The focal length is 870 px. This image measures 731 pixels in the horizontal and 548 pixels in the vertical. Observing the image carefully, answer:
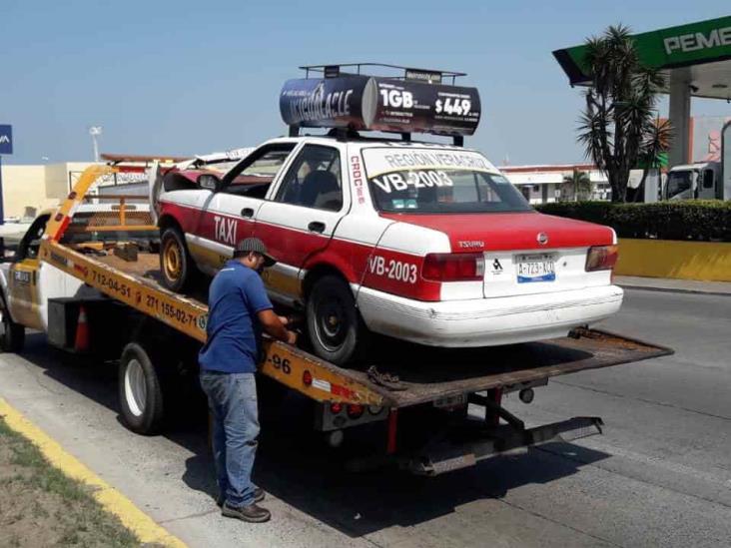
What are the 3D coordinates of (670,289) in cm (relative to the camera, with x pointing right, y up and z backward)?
(661, -35, -1875)

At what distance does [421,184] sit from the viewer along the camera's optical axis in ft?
19.4

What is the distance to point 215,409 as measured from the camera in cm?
542

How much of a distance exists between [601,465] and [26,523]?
3.98 metres

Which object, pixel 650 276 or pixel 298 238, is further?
pixel 650 276

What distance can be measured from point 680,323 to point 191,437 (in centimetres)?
901

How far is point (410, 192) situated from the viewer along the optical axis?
5820mm

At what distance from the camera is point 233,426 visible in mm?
5277

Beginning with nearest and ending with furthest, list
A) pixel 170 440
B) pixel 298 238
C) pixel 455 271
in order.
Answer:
1. pixel 455 271
2. pixel 298 238
3. pixel 170 440

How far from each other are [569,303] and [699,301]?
40.5 feet

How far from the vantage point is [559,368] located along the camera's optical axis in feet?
18.4

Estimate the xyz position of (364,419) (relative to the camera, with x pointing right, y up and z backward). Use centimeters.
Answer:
(-1, -89, -526)

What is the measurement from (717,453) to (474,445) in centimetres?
236

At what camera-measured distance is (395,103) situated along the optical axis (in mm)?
6133

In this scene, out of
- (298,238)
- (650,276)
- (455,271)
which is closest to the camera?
(455,271)

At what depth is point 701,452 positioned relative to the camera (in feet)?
21.9

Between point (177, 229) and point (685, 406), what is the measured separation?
4.93 metres

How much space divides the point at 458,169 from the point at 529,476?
2273mm

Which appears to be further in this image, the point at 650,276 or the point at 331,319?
the point at 650,276

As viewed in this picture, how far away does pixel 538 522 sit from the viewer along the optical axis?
5340 mm

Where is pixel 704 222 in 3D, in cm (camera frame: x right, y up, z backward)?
(790, 121, -2019)

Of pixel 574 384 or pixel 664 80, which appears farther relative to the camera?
pixel 664 80

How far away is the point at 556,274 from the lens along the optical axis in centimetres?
549
